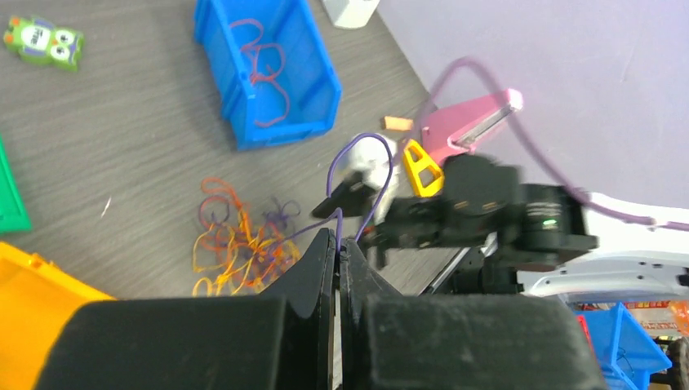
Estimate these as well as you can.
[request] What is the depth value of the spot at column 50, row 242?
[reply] The depth is 389 millimetres.
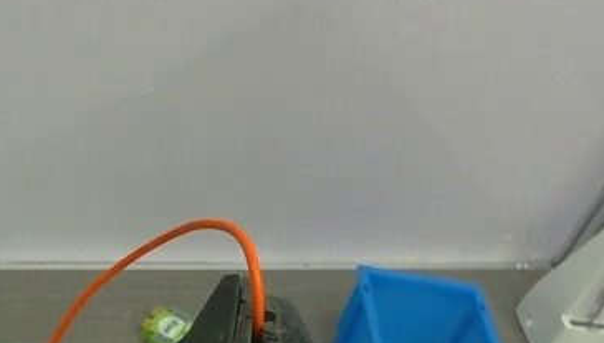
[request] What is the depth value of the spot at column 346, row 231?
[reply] The depth is 969 millimetres.
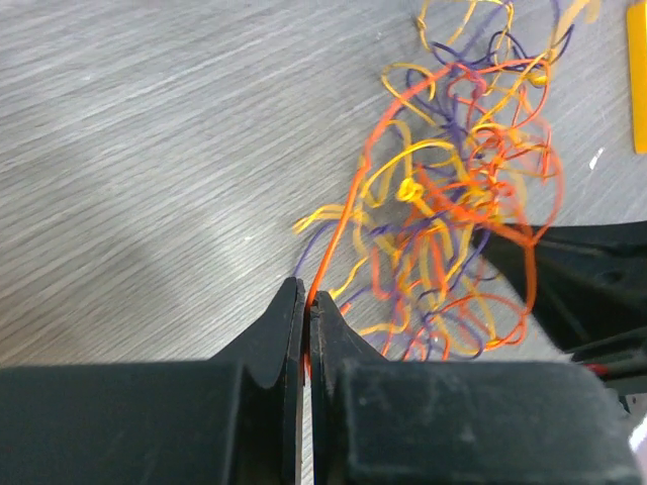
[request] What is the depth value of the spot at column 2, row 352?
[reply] The depth is 166 millimetres.
